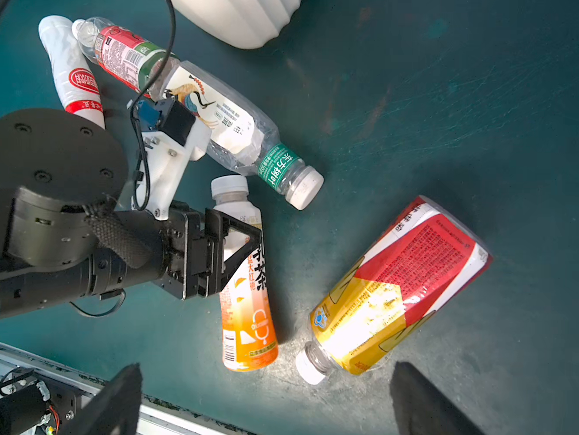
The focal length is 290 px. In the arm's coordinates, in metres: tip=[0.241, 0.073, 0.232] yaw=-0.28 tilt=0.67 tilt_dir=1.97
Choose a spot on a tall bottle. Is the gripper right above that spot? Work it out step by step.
Tall bottle: at (246, 146)
Going straight down, the gripper lands at: (347, 282)
Offset right in the image ≈ -0.102 m
Offset up in the image ≈ 0.119 m
Image right, in the arm's axes = (cos(yaw), sin(yaw)) = (cos(-0.28), sin(-0.28)) = (0.961, -0.276)
Image up, in the arm's axes = (-sin(yaw), cos(yaw)) = (0.276, 0.961)
Move = offset right · image right + offset up · image up = -0.102 · (0.961, -0.276) + 0.119 · (0.276, 0.961) = (-0.065, 0.143) m
Target = tip + move = (0.241, 0.073) + (-0.065, 0.143) = (0.176, 0.216) m
Length of the move = √((-0.065)² + 0.143²) = 0.157 m
Lined up (within 0.02 m)? 0.157 ≥ 0.02, so no
